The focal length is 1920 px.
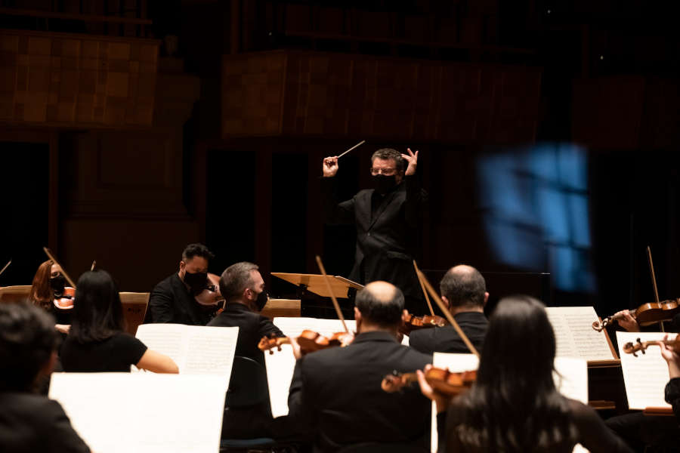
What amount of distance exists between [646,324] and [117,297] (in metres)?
3.93

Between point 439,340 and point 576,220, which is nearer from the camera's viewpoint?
point 439,340

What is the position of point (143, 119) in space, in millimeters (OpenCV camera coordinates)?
(-1591, -867, 15570)

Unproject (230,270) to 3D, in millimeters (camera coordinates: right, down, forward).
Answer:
(-492, 199, 8656)

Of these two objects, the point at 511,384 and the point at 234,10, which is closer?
the point at 511,384

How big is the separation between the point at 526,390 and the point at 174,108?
12745 mm

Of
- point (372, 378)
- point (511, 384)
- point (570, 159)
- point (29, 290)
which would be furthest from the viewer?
point (570, 159)

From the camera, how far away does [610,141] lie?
17828 millimetres

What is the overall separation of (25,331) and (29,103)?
1055 cm

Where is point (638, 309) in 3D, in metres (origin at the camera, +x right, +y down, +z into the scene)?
(1.66, 0.46, 10.63)

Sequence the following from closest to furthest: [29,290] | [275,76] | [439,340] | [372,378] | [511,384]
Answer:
[511,384], [372,378], [439,340], [29,290], [275,76]

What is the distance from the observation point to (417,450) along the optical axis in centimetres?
586

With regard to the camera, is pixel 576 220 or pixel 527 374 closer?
pixel 527 374

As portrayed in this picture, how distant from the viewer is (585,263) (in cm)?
1906

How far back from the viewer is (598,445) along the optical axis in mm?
4918

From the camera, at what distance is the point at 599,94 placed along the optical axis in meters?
17.8

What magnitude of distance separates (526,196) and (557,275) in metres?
0.85

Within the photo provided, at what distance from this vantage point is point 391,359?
599 centimetres

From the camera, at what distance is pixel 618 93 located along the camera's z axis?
17.6 meters

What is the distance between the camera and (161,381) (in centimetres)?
655

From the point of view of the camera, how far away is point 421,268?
18.6m

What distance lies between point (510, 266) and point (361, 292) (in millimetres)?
12756

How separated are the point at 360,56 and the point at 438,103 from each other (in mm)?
996
